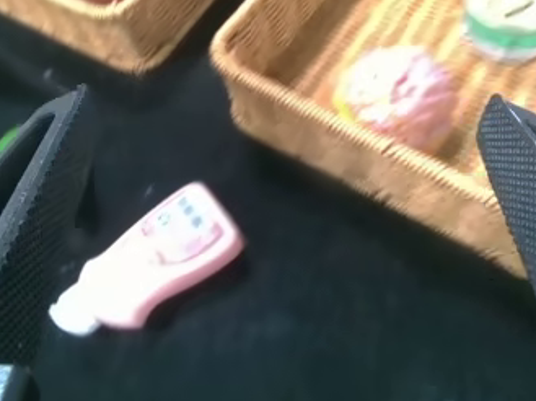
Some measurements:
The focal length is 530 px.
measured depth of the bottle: 30.9 centimetres
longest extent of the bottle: 11.6 centimetres
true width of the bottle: 4.7 centimetres
